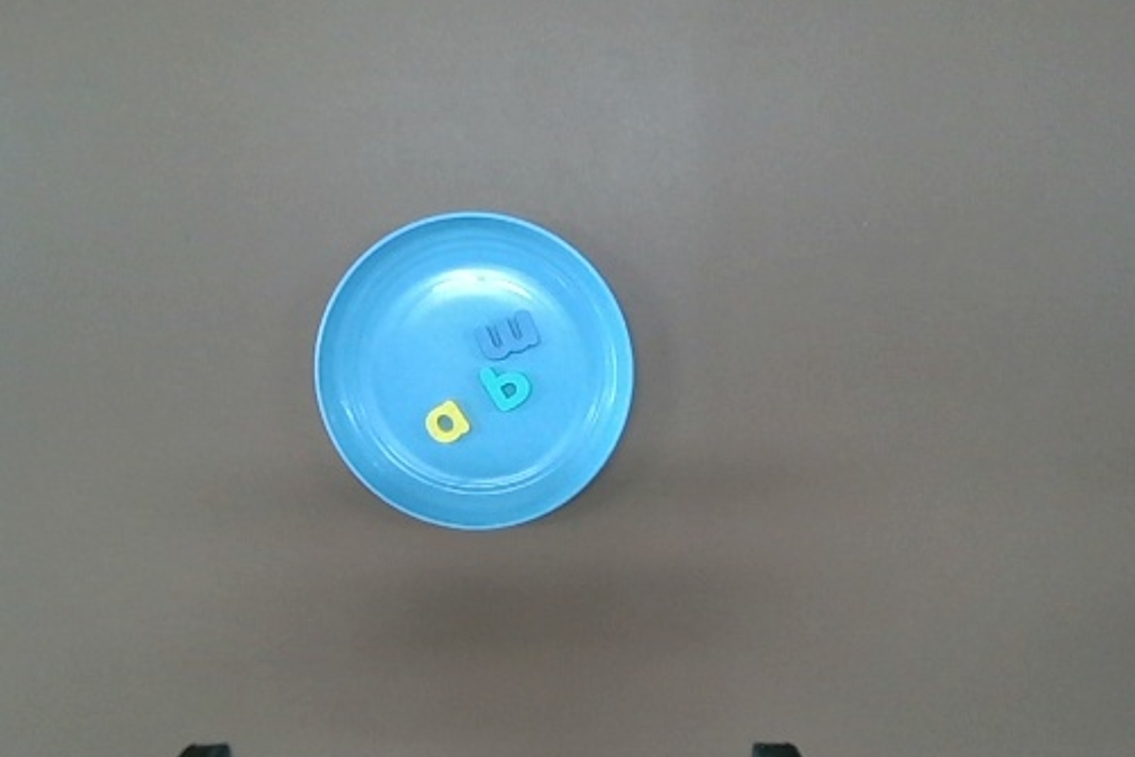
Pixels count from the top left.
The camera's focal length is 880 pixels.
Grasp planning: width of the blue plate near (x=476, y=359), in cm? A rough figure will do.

20

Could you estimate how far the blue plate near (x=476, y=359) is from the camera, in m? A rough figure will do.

0.56

